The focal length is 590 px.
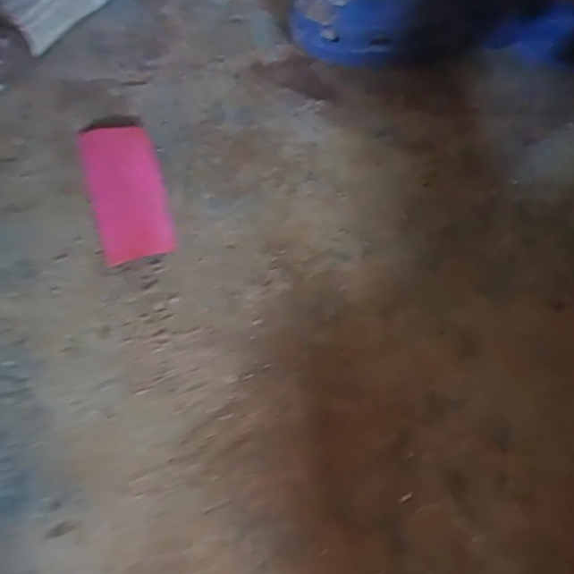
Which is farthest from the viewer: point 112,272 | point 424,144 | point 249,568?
point 424,144

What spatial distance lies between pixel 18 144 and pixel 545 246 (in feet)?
1.190

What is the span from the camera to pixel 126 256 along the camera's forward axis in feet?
1.192

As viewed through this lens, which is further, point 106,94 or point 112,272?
point 106,94

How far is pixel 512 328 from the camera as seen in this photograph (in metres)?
0.358

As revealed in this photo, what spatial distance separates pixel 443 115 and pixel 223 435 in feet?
0.920

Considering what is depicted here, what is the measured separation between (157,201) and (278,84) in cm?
14.4

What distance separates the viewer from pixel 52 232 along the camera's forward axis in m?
0.369

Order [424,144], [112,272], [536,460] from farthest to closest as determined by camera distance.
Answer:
1. [424,144]
2. [112,272]
3. [536,460]

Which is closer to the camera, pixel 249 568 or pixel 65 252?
pixel 249 568

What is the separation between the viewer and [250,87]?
44.4 centimetres

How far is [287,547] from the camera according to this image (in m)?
0.293

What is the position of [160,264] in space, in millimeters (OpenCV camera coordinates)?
(-79, -14, 364)

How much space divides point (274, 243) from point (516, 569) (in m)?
0.225

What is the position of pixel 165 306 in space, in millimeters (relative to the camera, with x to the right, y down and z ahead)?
(-72, 11, 350)

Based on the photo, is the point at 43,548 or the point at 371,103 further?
the point at 371,103

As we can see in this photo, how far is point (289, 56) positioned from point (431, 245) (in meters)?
0.191

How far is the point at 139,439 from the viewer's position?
1.034 ft

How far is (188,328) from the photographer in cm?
34.6

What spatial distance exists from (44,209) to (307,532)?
25.4 cm

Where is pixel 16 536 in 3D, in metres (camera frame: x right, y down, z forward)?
(-0.134, 0.124, 0.289)

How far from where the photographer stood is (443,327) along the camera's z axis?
0.355 m

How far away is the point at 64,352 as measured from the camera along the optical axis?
334 millimetres
